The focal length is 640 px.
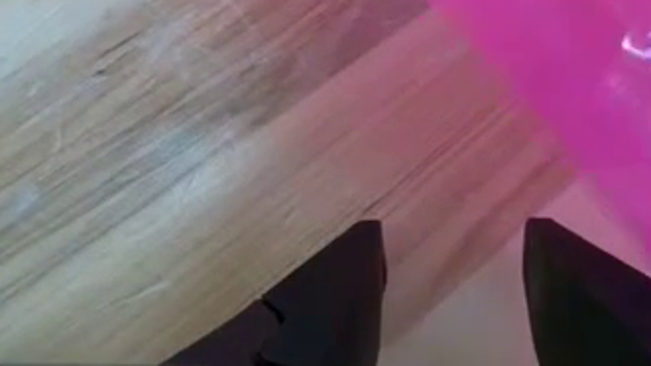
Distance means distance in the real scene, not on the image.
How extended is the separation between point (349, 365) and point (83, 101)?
0.066 m

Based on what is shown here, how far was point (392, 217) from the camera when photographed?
11.4 cm

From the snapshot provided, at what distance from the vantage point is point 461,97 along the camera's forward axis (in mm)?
119

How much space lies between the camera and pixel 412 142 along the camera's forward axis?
0.117 metres

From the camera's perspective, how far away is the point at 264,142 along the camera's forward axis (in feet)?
0.373

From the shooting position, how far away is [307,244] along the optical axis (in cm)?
11.1

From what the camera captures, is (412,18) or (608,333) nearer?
(608,333)

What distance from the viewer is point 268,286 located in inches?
4.32

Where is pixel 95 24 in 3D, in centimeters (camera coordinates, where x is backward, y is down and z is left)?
(-11.4, -2.8, 4.0)

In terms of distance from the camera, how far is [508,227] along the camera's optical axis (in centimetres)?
11.6

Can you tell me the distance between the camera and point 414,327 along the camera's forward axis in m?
0.111

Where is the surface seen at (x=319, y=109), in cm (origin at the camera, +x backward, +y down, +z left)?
(-11.6, -1.3, 0.1)

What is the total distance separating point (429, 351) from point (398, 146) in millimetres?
36

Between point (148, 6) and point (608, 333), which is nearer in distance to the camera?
point (608, 333)

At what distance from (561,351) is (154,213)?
2.66 inches

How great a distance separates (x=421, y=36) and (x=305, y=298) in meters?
0.064

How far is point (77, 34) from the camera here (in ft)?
0.372

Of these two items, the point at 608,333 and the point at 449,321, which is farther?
the point at 449,321

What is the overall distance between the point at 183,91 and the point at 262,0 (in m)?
0.022

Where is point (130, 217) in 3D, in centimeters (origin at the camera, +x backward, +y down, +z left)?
(-10.9, 0.5, 3.2)
